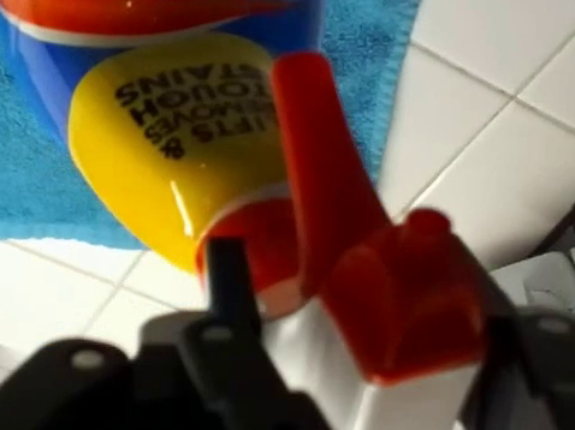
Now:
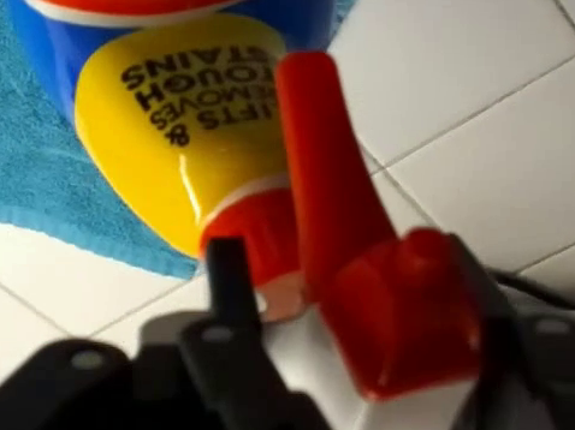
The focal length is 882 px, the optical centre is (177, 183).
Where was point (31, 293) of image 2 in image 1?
hidden
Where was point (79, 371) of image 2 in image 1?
on the gripper
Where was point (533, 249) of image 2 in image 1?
out of view
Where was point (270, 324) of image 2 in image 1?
moved
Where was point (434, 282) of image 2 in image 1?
on the gripper
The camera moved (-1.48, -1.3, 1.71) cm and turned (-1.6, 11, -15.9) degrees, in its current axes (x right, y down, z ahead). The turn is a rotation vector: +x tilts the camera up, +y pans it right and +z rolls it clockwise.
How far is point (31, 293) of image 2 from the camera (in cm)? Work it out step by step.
Match in image 1: hidden, so can't triangulate
Depth by eye ≈ 52.7 cm
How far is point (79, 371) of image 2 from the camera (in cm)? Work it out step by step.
Match in image 1: it moves with the camera, so can't triangulate
Depth by eye ≈ 11.5 cm
